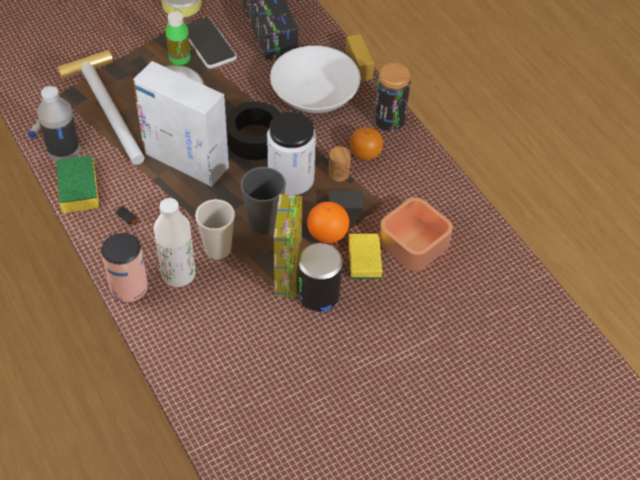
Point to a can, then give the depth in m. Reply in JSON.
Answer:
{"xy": [124, 267], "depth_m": 1.769}

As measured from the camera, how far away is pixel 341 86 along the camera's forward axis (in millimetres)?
2176

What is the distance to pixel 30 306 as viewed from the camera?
106.87 inches

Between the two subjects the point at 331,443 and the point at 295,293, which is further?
the point at 295,293

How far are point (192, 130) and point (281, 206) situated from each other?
264 mm

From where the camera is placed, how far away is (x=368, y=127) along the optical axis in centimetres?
204.8

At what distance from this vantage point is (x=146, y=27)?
7.485ft

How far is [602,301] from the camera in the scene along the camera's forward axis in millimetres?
2771

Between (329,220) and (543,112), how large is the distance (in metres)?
1.481

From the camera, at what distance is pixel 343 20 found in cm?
340.0

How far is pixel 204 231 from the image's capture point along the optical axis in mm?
1844

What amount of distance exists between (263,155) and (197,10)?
17.65 inches

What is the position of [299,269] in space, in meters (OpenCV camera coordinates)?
(-0.035, 0.050, 1.791)

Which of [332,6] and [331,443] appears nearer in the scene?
[331,443]

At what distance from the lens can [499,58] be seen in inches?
130.44

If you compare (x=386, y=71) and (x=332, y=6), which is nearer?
(x=386, y=71)

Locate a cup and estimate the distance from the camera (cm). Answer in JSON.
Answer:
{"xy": [262, 189], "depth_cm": 194.2}

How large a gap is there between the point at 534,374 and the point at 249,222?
1.897 ft

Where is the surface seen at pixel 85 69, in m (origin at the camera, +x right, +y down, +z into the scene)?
(-0.479, -0.348, 2.166)
